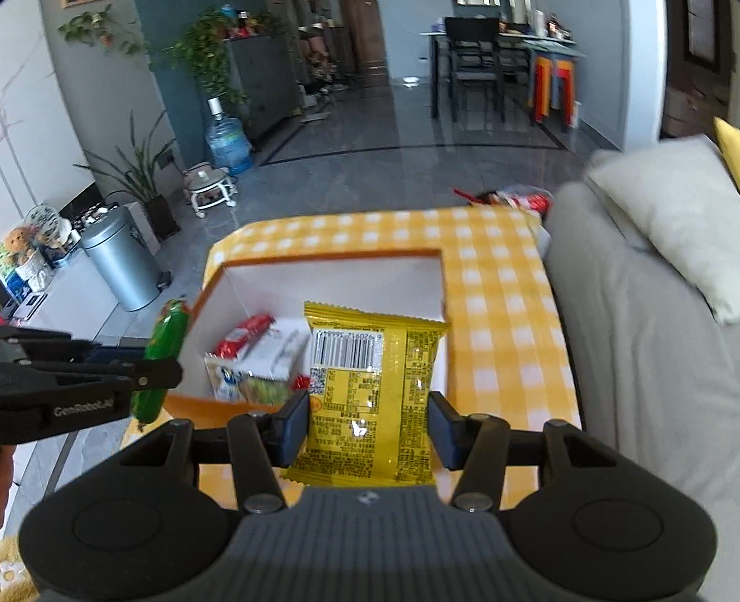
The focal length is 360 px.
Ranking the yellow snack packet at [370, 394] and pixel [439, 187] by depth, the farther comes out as pixel [439, 187].
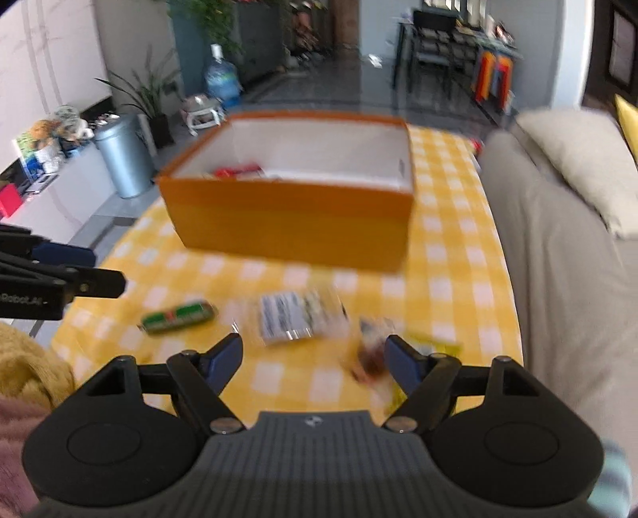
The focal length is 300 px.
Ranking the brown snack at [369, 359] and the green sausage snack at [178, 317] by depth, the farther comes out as the green sausage snack.
